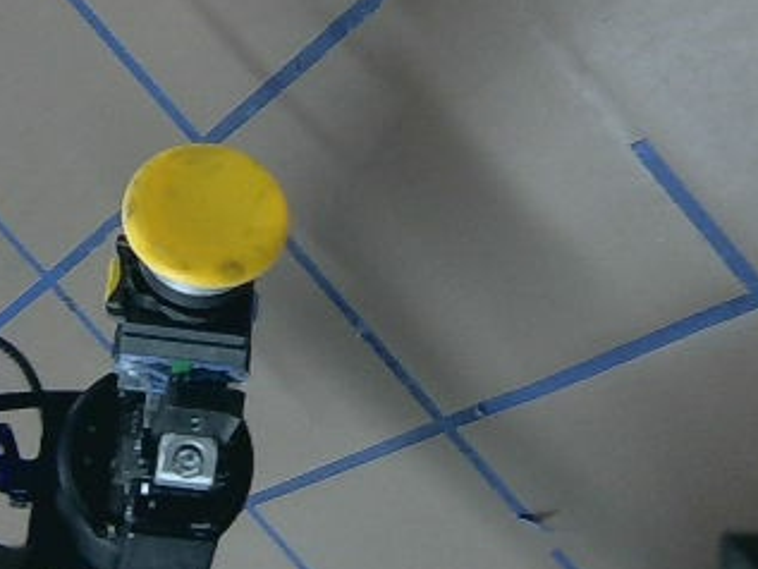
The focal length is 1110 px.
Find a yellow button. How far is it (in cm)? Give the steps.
Pixel: (204, 211)
Edge pixels: (123, 217), (288, 217)
Apparent size = 288 − 123 = 165 px
Real size ≈ 7.1 cm
Depth = focal length × real size ÷ apparent size = 1110 × 7.1 ÷ 165 = 47.8 cm
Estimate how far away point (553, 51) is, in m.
0.542
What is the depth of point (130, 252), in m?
0.477
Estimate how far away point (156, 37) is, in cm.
67.4
